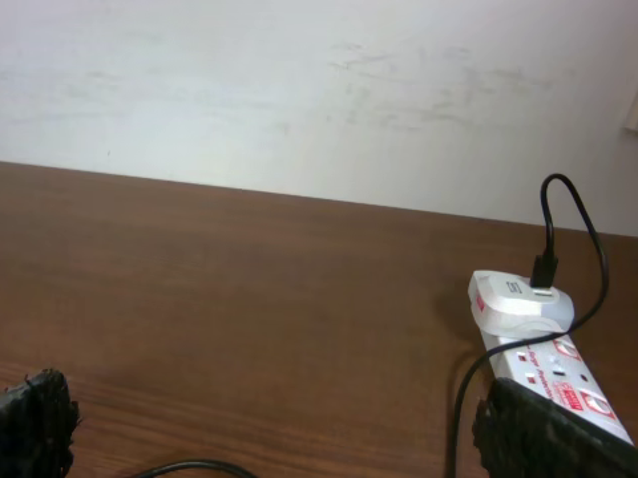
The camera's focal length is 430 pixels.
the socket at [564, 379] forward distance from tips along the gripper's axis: 16.5 centimeters
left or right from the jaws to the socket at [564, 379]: right
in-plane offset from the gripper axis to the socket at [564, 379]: right by 20.1 centimeters / down by 14.7 centimeters
